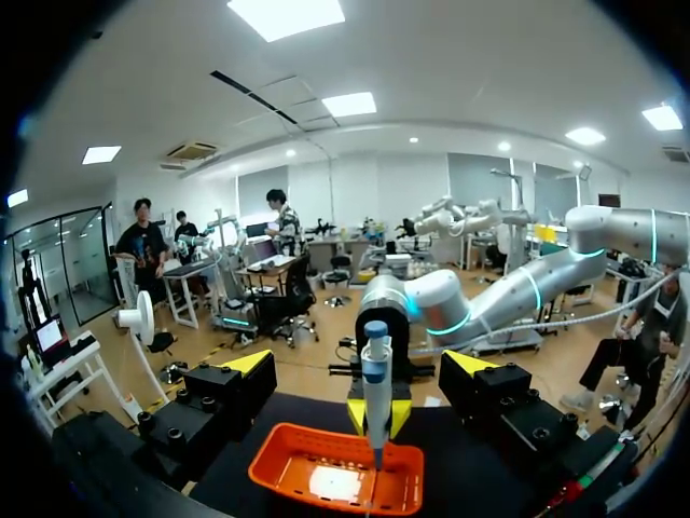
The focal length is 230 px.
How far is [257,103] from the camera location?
1.896 metres

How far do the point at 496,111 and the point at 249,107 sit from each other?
10.323 ft

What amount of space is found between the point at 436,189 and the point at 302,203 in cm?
305.6

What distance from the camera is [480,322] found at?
39.0 centimetres

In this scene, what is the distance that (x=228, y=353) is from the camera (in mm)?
1965

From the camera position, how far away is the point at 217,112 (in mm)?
1822

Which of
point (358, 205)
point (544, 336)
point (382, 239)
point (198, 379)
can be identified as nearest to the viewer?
point (198, 379)

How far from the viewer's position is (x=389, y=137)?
3473mm

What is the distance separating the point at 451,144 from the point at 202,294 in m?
5.170

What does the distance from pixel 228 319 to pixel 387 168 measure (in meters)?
4.144

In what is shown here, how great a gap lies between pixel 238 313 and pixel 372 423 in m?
2.465

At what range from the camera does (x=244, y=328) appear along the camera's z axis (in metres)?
2.251

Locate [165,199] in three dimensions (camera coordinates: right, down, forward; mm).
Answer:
(-3921, -1464, 3337)

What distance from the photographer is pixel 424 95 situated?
203.9cm

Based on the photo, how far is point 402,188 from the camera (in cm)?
459.7

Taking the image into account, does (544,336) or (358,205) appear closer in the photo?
(544,336)

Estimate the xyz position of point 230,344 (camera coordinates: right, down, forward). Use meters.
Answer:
(-1.360, 0.811, 2.126)

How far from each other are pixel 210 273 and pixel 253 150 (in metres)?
2.280

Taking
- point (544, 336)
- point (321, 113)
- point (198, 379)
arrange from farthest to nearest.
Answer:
point (321, 113), point (544, 336), point (198, 379)

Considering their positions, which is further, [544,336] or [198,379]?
[544,336]

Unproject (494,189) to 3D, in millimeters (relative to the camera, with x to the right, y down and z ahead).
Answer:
(3122, -1816, 4250)

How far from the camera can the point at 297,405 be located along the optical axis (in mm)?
529

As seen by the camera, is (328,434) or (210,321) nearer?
(328,434)
